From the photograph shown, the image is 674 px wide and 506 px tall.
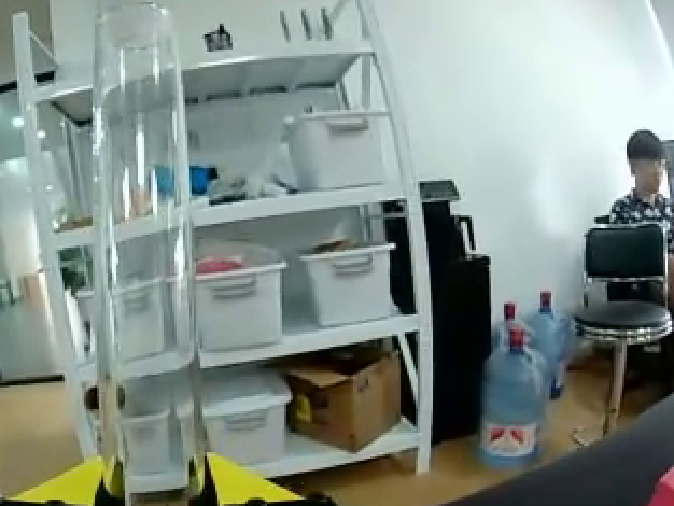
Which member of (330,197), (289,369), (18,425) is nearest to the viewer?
(330,197)

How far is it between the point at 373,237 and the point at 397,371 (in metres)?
0.566

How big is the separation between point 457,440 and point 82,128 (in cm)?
196.2

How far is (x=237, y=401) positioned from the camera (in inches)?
52.52

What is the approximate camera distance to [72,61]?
5.081ft

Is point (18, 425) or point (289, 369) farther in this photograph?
point (18, 425)

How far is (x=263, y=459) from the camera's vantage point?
4.431ft

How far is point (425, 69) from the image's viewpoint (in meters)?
1.929

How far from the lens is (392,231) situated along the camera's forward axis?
5.993ft

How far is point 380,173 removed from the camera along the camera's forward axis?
1.413 metres

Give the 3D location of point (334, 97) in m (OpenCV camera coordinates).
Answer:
(0.024, -0.642, 1.848)

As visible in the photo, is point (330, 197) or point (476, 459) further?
point (476, 459)

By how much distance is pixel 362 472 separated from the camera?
154.5 centimetres

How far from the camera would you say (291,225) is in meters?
1.795

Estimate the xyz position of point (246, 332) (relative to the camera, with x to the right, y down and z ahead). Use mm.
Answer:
(-256, 228, 1274)

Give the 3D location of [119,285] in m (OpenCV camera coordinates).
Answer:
(-0.047, 0.007, 0.091)

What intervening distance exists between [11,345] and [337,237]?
102.69 inches

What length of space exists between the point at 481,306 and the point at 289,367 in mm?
773

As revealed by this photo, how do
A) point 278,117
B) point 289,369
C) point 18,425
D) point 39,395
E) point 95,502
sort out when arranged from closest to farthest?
point 95,502
point 289,369
point 278,117
point 18,425
point 39,395

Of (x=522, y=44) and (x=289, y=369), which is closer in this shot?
(x=289, y=369)

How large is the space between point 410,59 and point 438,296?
102.9 centimetres

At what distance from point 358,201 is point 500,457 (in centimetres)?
101.3

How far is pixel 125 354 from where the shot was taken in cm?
8.9
